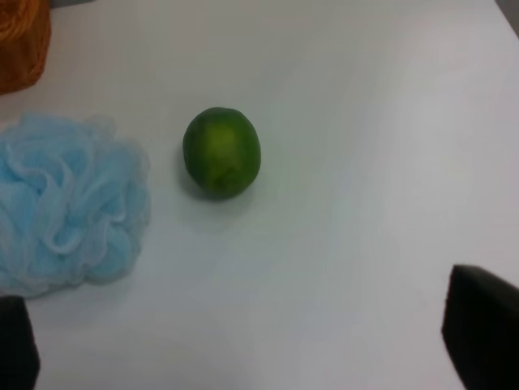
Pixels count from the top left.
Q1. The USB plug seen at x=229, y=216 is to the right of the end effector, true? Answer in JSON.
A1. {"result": null}

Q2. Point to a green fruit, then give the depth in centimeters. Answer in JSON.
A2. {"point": [222, 153], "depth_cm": 30}

